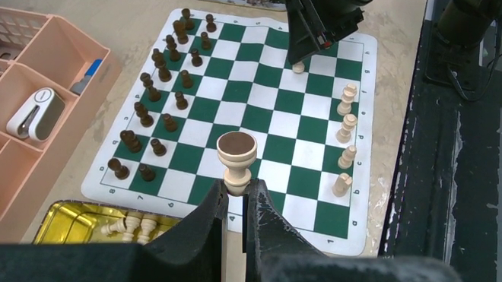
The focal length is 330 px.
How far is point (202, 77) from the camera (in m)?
0.469
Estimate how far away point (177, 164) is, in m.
0.402
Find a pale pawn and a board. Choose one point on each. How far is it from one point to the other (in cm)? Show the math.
Pale pawn: at (348, 91), depth ≈ 39.7 cm
Board: at (249, 96), depth ≈ 45.0 cm
Difference in the image plane ≈ 12.2 cm
Depth difference = 45.0 − 39.7 = 5.3 cm
Straight-line distance = √(difference in the image plane² + depth difference²) = √(12.2² + 5.3²) = 13.3 cm
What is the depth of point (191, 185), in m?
0.388
